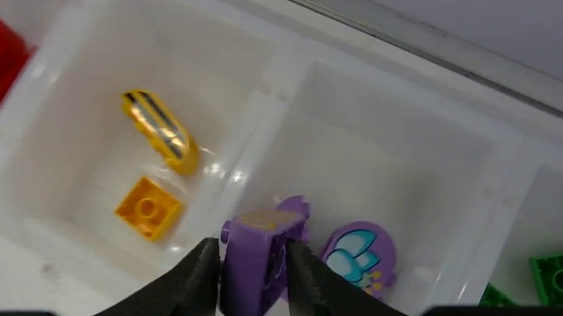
**Question:** If this image loads line by line from the bottom up, which of the yellow lego at (148, 209) or the green brick at (557, 273) appears on screen first? Return JSON.
**Answer:** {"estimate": "the green brick"}

**Question:** Spin the picture half a turn in its own plane. Which side of the yellow lego at (148, 209) is the green brick at (557, 273) on then, right or left? Return JSON.
**Answer:** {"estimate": "left"}

**Question:** Which side of the green brick at (557, 273), right or left as the camera sees it, would you poke so that it slides closer to the yellow lego at (148, 209)? Return JSON.
**Answer:** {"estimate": "right"}

